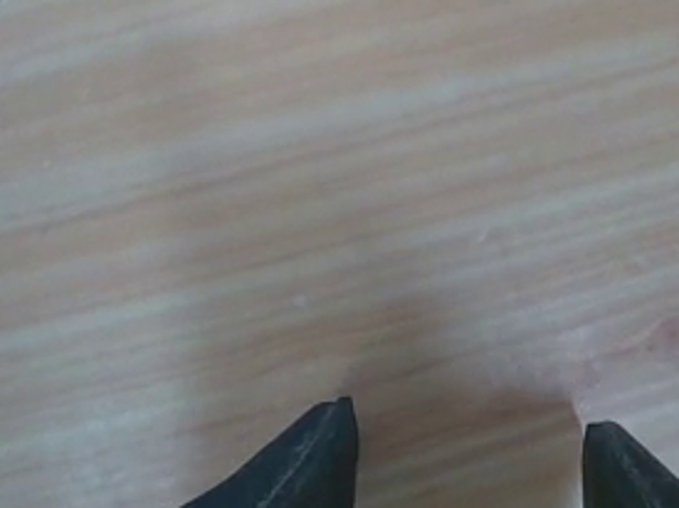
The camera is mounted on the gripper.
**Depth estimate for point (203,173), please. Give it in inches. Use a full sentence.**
The z-distance from the camera to point (203,173) is 6.1in.

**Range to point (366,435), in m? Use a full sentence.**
Point (366,435) sits 0.153m from the camera.

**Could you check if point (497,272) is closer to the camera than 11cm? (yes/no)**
No

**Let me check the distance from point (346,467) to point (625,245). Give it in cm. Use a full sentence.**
Point (346,467) and point (625,245) are 5.8cm apart.

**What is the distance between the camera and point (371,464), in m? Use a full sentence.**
The estimated depth of point (371,464) from the camera is 0.153m.

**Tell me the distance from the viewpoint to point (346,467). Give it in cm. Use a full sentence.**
The depth of point (346,467) is 14.4cm.

